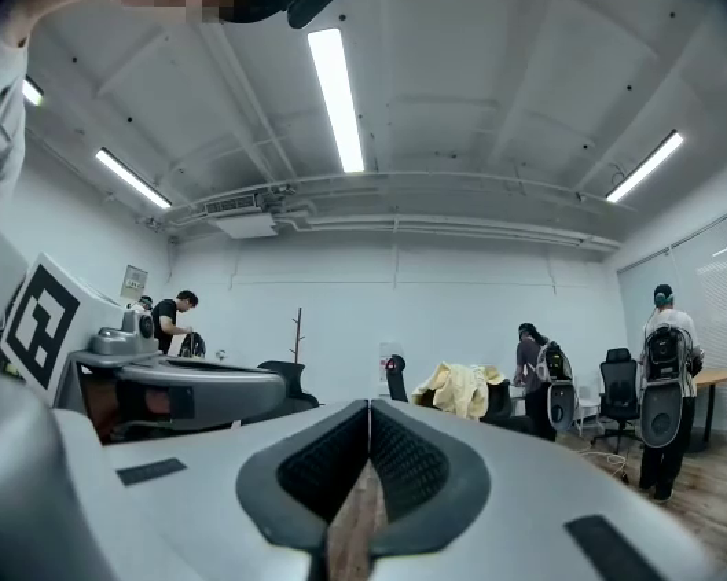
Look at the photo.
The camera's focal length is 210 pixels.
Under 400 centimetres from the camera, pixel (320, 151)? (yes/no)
Yes.

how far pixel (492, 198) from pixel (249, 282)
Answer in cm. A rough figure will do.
approx 385 centimetres

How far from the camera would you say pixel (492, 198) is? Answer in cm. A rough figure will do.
Estimated at 261 centimetres.

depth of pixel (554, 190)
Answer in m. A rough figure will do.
That's 2.21 metres.

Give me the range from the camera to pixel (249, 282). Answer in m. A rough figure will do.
It's about 2.95 metres away.

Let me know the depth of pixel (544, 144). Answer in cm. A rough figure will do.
The camera is 180 centimetres from pixel (544, 144).

